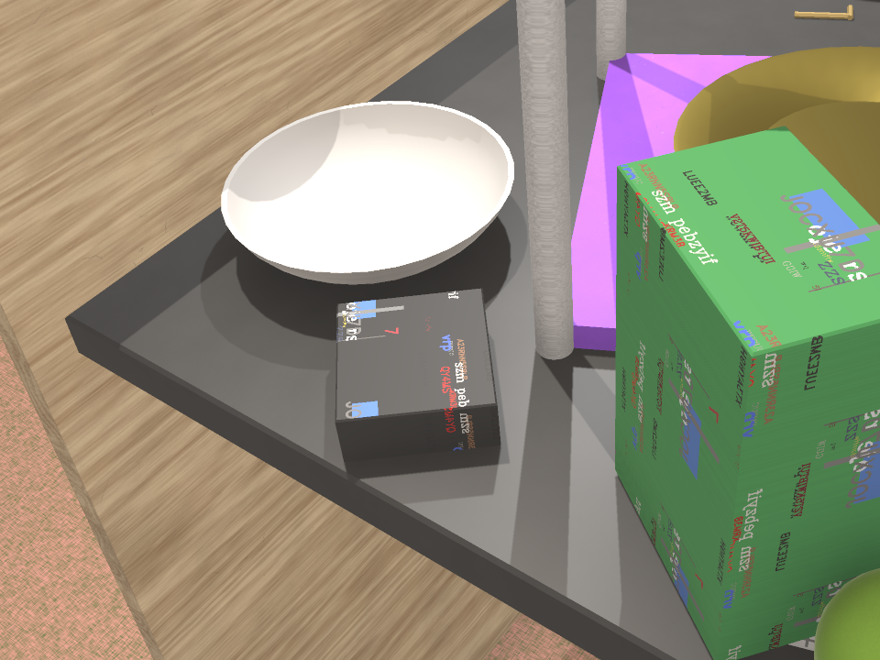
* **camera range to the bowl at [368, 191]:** 66.7cm
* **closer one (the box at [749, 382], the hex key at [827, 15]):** the box
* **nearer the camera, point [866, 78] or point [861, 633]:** point [861, 633]
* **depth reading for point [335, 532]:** 99.7cm
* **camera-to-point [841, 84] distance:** 66.7cm
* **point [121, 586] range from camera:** 82.5cm
